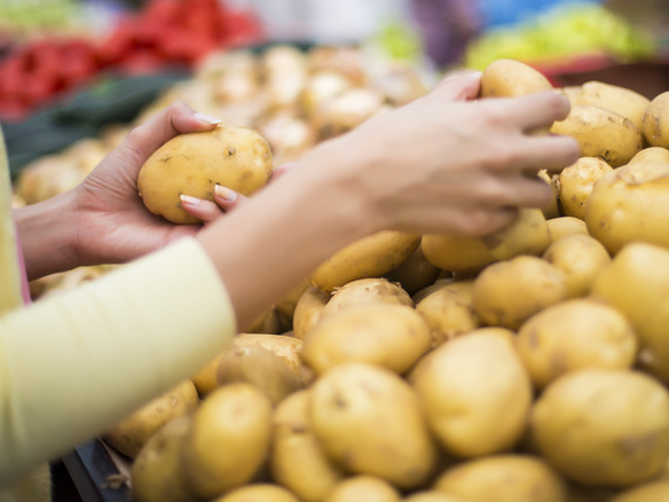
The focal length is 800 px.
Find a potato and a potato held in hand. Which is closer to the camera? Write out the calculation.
Potato: pixel (606, 426), depth ~ 35.7 cm
Potato held in hand: pixel (203, 169), depth ~ 57.3 cm
Depths: 35.7 < 57.3
Answer: potato
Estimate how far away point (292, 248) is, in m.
0.397
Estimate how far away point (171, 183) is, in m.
0.568
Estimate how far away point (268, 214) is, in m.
0.392
